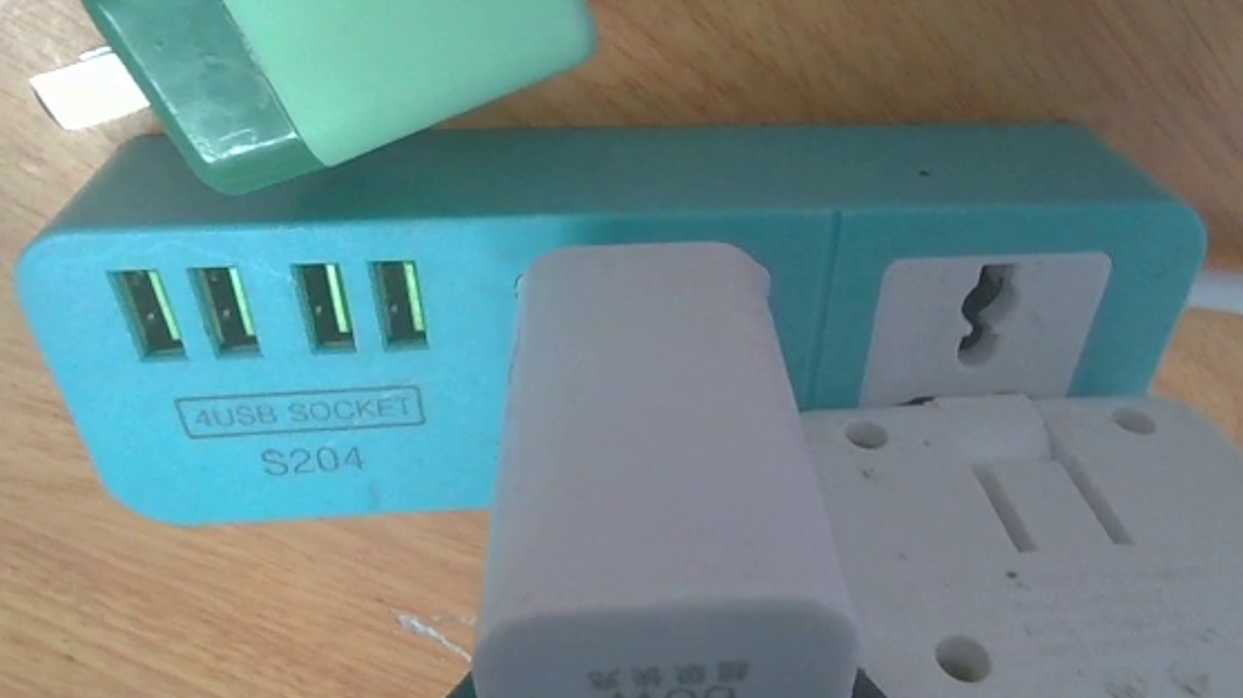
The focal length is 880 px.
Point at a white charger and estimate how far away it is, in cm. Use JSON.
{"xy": [648, 540], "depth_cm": 6.5}
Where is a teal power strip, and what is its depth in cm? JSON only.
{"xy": [623, 181], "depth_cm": 11.7}
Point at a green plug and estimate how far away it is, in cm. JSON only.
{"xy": [338, 14], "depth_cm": 8.2}
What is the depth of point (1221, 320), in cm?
17.0
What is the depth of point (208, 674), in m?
0.195
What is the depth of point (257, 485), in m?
0.127
